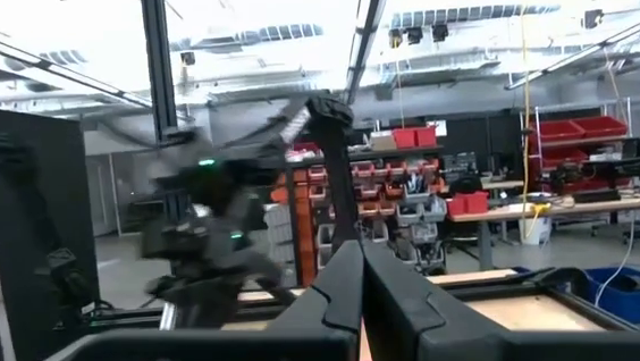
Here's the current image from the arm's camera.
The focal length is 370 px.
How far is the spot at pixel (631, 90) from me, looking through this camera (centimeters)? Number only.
472.1
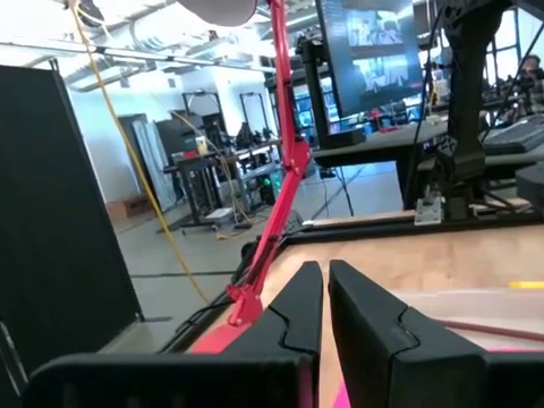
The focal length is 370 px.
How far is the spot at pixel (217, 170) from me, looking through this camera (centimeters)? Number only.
477.6
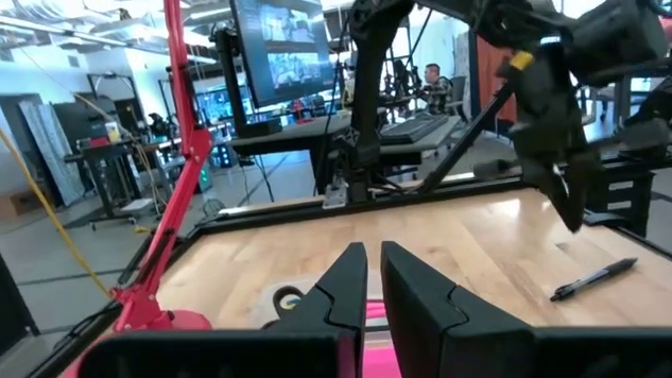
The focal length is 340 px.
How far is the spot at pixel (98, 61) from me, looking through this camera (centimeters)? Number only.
462.2
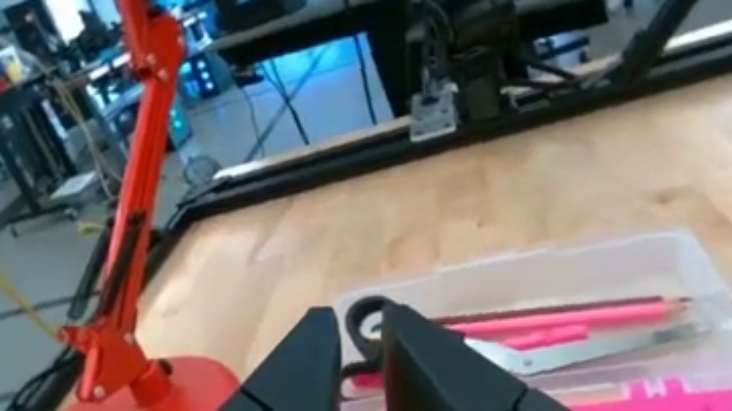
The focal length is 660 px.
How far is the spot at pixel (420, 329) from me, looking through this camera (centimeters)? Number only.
9.6
